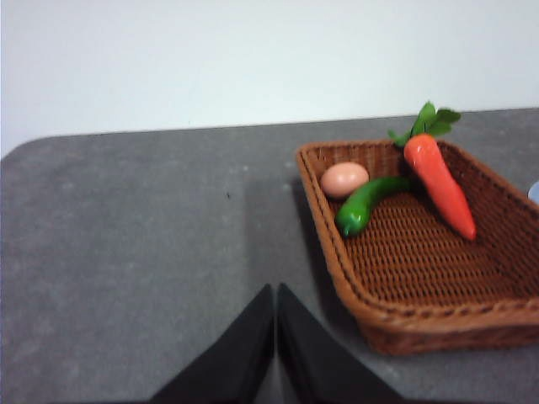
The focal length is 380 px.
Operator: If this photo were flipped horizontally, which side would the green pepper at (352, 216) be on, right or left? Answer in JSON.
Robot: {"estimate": "left"}
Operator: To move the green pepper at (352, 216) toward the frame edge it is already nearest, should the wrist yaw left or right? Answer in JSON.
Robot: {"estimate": "left"}
